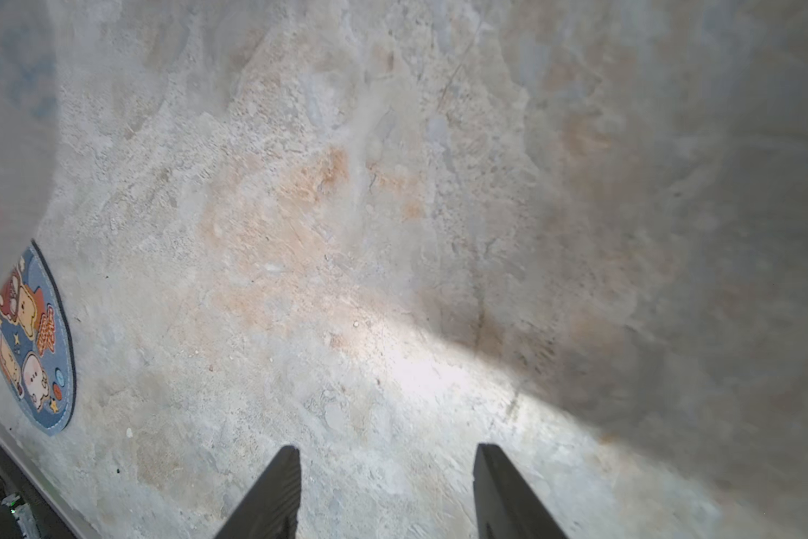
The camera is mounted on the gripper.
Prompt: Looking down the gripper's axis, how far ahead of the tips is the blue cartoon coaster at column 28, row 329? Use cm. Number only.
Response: 18.5

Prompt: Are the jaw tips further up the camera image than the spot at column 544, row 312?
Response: no

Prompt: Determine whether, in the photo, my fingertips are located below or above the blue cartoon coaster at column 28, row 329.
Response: below

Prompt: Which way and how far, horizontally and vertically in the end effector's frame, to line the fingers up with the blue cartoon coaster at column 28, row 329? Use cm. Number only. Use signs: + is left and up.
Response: [+30.8, -10.6]

